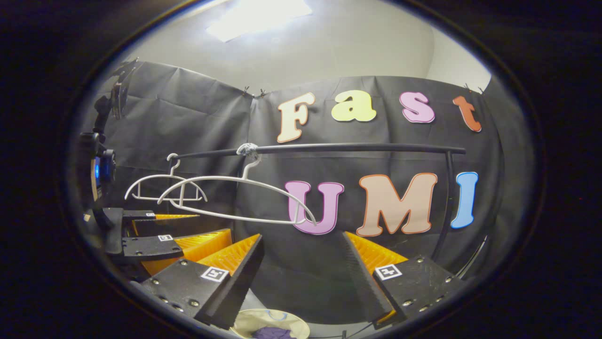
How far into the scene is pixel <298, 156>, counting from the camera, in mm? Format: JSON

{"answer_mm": 790}

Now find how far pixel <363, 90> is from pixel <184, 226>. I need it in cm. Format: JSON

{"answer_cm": 130.5}

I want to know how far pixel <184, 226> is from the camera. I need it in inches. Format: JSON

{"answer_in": 22.4}

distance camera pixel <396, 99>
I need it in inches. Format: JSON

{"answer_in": 22.8}

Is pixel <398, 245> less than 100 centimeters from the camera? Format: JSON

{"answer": true}

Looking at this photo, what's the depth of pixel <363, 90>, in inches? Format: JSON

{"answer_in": 26.3}

